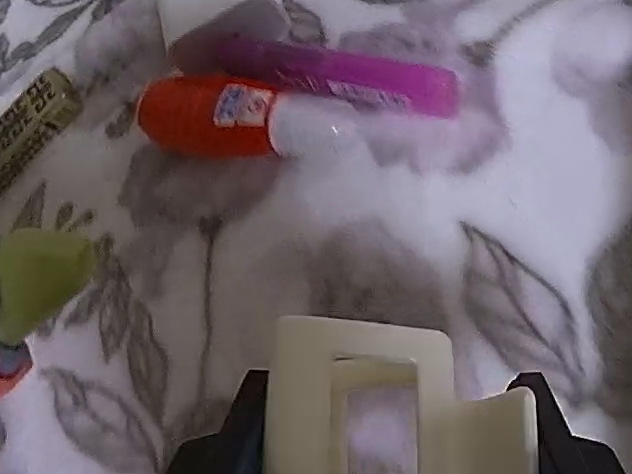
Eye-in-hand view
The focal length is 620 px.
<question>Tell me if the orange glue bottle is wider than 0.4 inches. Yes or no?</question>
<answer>Yes.</answer>
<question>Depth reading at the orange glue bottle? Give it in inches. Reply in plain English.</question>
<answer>Approximately 7.4 inches.</answer>
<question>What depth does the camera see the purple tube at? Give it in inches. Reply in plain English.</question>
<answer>Its depth is about 7.1 inches.</answer>
